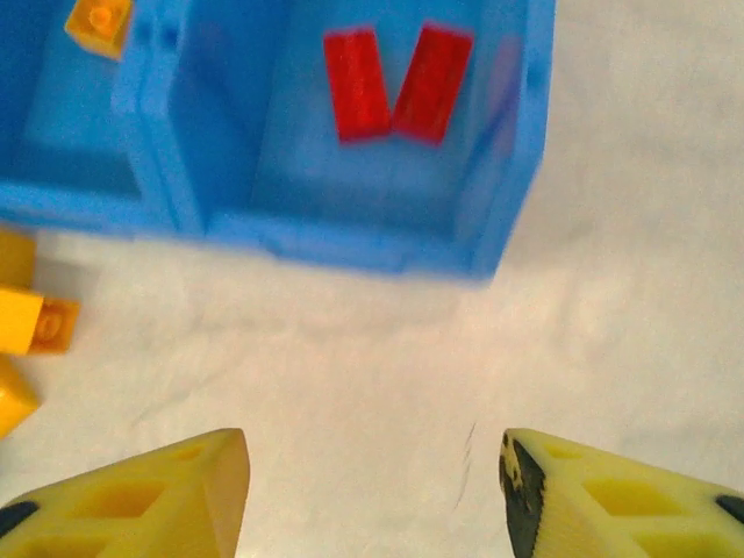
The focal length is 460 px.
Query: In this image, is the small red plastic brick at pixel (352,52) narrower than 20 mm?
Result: No
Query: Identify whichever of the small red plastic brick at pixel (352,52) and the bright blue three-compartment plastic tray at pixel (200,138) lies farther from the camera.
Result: The small red plastic brick
